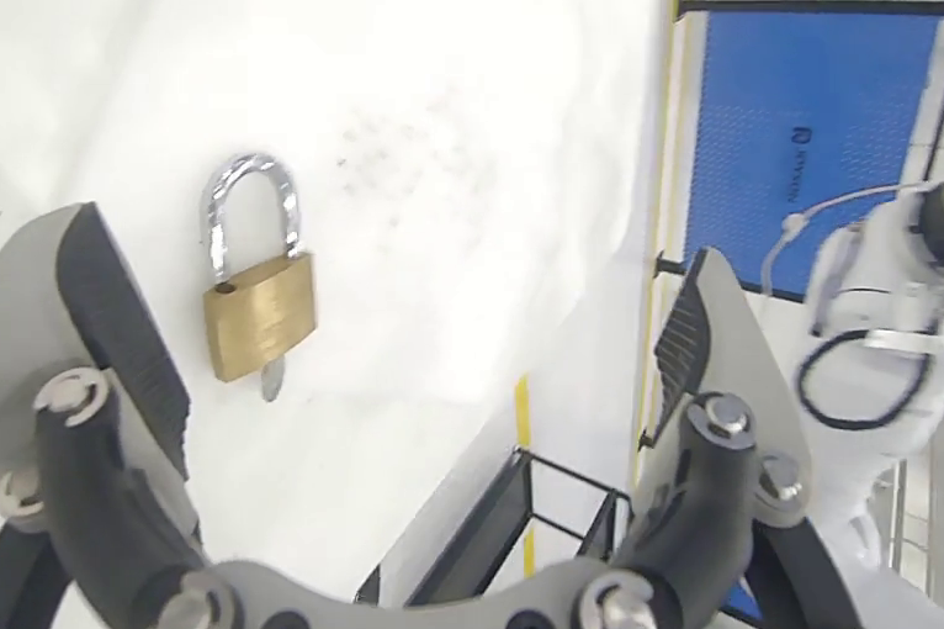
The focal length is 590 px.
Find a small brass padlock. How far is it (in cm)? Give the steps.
Pixel: (255, 311)
Edges: (213, 279), (311, 273)
Apparent size = √((311 - 213)² + (279 - 273)²) = 98 px
Actual size ≈ 3.7 cm
Depth = focal length · actual size / apparent size = 590 · 3.7 / 98 = 22.3 cm
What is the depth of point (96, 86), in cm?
15.9
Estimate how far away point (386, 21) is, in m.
0.245
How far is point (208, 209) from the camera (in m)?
0.197
